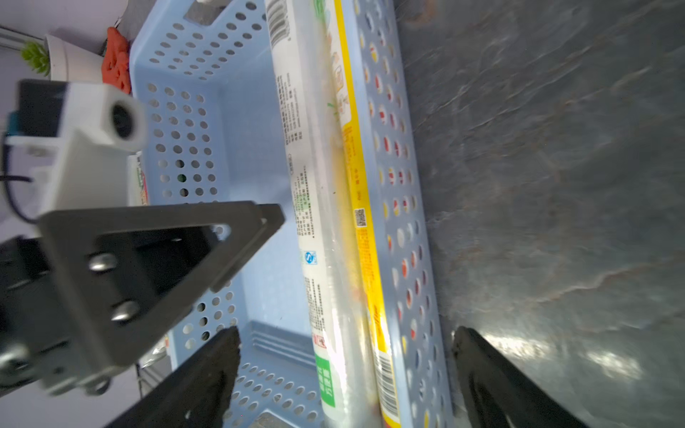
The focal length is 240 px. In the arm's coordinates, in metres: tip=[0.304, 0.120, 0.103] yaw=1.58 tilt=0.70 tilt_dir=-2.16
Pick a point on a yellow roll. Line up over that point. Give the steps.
Yellow roll: pixel (364, 237)
Going straight down, the gripper lands at: (385, 306)
Error right in the picture ≈ -0.021 m
Error up in the picture ≈ 0.029 m
Picture right, in the arm's axes = (cos(yaw), sin(yaw)) = (cos(1.58), sin(1.58)) = (-0.009, 1.000)
Picture up, in the arm's axes = (-sin(yaw), cos(yaw)) = (-1.000, -0.009)
Move = error right × picture right + error up × picture up = -0.021 × (-0.009, 1.000) + 0.029 × (-1.000, -0.009) = (-0.029, -0.021) m
Target = tip + move = (0.304, 0.120) + (-0.029, -0.021) = (0.275, 0.099) m
Length of the move = √((-0.029)² + (-0.021)²) = 0.036 m
Lined up before the move (within 0.02 m)? 0.036 ≥ 0.02, so no
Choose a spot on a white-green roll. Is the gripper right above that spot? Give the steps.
White-green roll: pixel (315, 207)
Going straight down, the gripper lands at: (385, 306)
Error right in the picture ≈ -0.055 m
Error up in the picture ≈ 0.046 m
Picture right, in the arm's axes = (cos(yaw), sin(yaw)) = (cos(1.58), sin(1.58)) = (-0.009, 1.000)
Picture up, in the arm's axes = (-sin(yaw), cos(yaw)) = (-1.000, -0.009)
Move = error right × picture right + error up × picture up = -0.055 × (-0.009, 1.000) + 0.046 × (-1.000, -0.009) = (-0.046, -0.055) m
Target = tip + move = (0.304, 0.120) + (-0.046, -0.055) = (0.258, 0.065) m
Length of the move = √((-0.046)² + (-0.055)²) = 0.072 m
Lined up (within 0.02 m)? 0.072 ≥ 0.02, so no
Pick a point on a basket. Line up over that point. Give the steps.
Basket: pixel (192, 122)
Going straight down, the gripper lands at: (385, 306)
Error right in the picture ≈ -0.251 m
Error up in the picture ≈ 0.125 m
Picture right, in the arm's axes = (cos(yaw), sin(yaw)) = (cos(1.58), sin(1.58)) = (-0.009, 1.000)
Picture up, in the arm's axes = (-sin(yaw), cos(yaw)) = (-1.000, -0.009)
Move = error right × picture right + error up × picture up = -0.251 × (-0.009, 1.000) + 0.125 × (-1.000, -0.009) = (-0.123, -0.252) m
Target = tip + move = (0.304, 0.120) + (-0.123, -0.252) = (0.181, -0.132) m
Length of the move = √((-0.123)² + (-0.252)²) = 0.280 m
Lined up before the move (within 0.02 m)? 0.280 ≥ 0.02, so no
